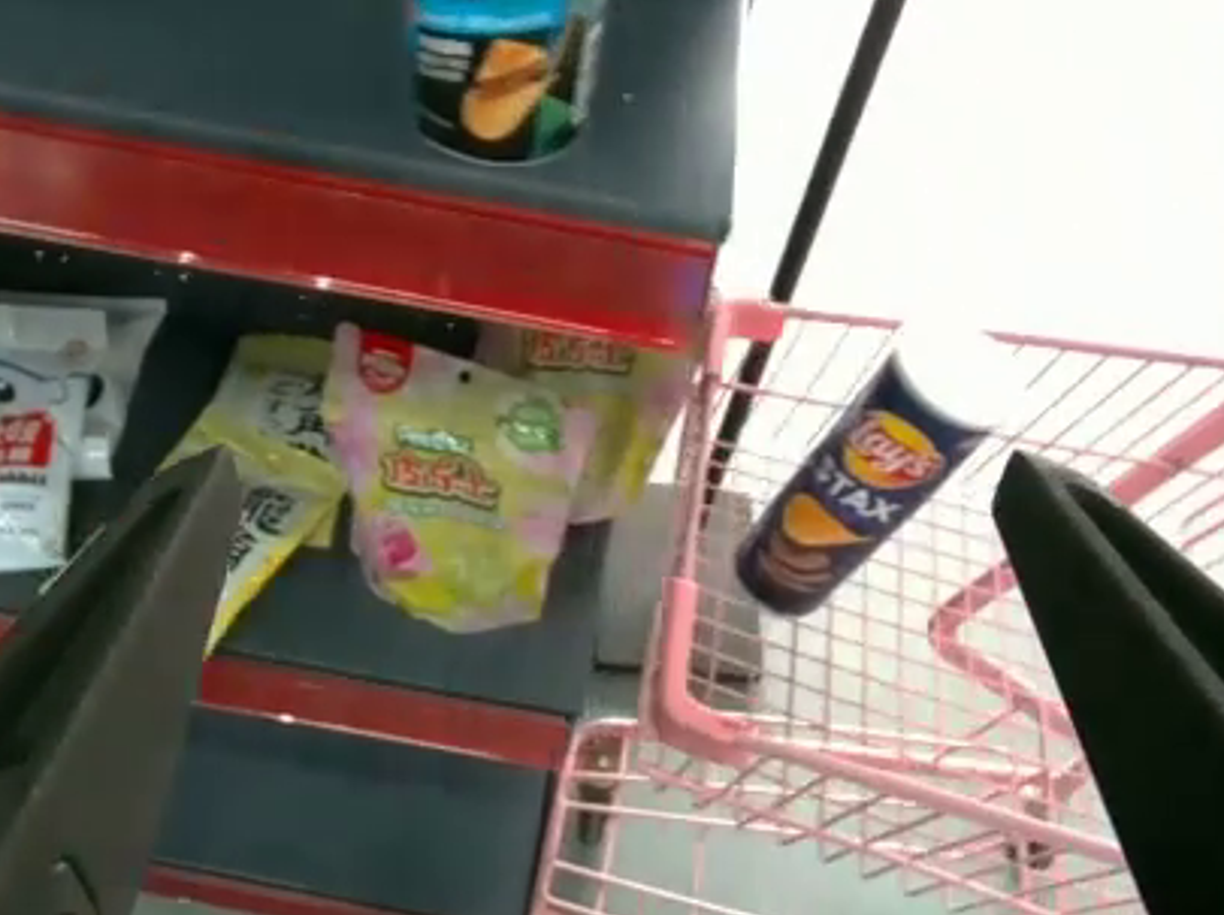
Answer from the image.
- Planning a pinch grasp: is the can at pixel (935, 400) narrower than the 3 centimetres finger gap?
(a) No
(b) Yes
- (a)
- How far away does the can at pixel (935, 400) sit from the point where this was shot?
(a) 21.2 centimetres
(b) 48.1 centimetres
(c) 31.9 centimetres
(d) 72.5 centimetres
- (b)
